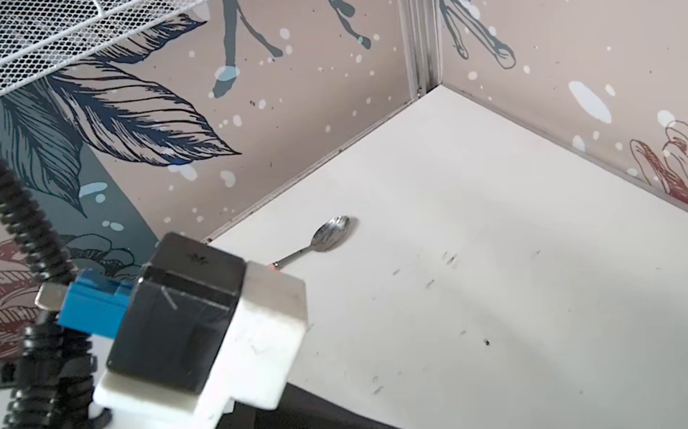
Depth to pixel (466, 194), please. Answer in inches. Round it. I'd say 23 in.
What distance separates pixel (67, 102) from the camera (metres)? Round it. Roughly 0.52 m.
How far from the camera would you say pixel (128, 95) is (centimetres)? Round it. 55 cm.
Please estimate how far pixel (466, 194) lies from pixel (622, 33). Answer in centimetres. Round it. Best guess: 23 cm.
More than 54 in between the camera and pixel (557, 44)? No
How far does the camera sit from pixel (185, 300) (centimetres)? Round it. Roughly 12 cm.
